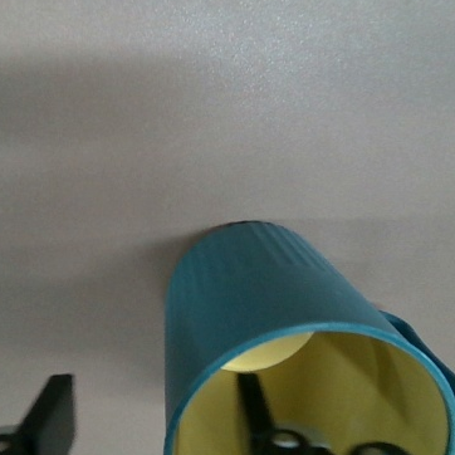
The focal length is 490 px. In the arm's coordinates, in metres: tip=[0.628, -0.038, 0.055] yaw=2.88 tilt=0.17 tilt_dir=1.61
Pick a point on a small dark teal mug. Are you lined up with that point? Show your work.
Small dark teal mug: at (257, 304)
Where the gripper would land: (154, 318)
Offset right in the picture ~ 0.030 m
Offset up in the picture ~ 0.042 m
Picture right, in the arm's axes = (cos(yaw), sin(yaw)) = (cos(2.88), sin(2.88)) = (-0.966, 0.259)
Picture up, in the arm's axes = (-sin(yaw), cos(yaw)) = (-0.259, -0.966)
Move = offset right * picture right + offset up * picture up = 0.030 * (-0.966, 0.259) + 0.042 * (-0.259, -0.966) = (-0.040, -0.033) m
Goal = tip + move = (0.628, -0.038) + (-0.040, -0.033) = (0.588, -0.071) m
Distance to move = sqrt((-0.040)**2 + (-0.033)**2) = 0.052 m
Lined up (within 0.02 m)? 0.052 >= 0.02, so no
